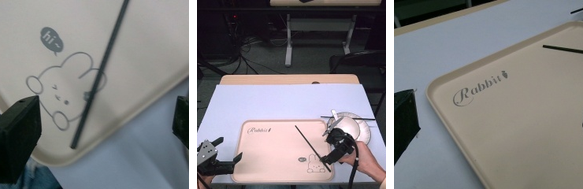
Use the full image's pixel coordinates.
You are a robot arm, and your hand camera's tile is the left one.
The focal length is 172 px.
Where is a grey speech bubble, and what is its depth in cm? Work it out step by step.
Position in the image: (53, 40)
Endpoints: (41, 30), (61, 50)
Span in pixels = sqrt((61 - 41)^2 + (50 - 30)^2) = 28 px
Actual span ≈ 3.2 cm
Distance from the camera = focal length * actual span / span in pixels = 172 * 3.2 / 28 = 19.7 cm
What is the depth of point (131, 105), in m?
0.169
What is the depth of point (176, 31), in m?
0.169
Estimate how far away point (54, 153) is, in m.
0.175
